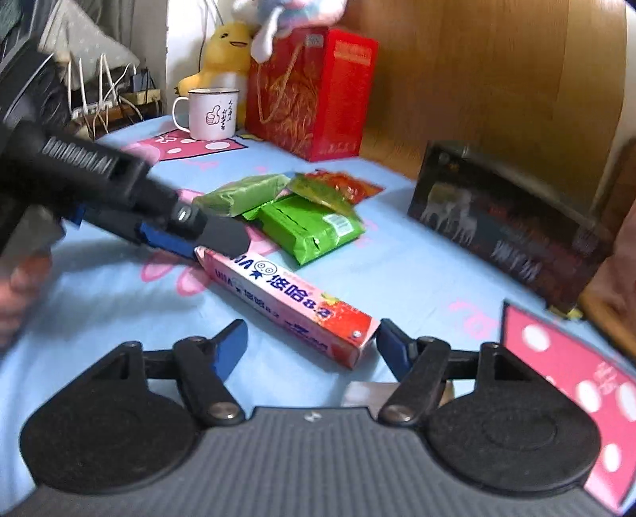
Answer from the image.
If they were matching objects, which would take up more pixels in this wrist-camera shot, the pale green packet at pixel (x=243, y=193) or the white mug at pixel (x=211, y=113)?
the pale green packet
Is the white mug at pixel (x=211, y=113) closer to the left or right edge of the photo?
left
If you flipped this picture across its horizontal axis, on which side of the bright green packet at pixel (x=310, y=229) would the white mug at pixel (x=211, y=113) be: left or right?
left
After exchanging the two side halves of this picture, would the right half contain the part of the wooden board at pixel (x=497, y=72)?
no
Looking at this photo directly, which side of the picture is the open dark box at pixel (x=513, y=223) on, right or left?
right
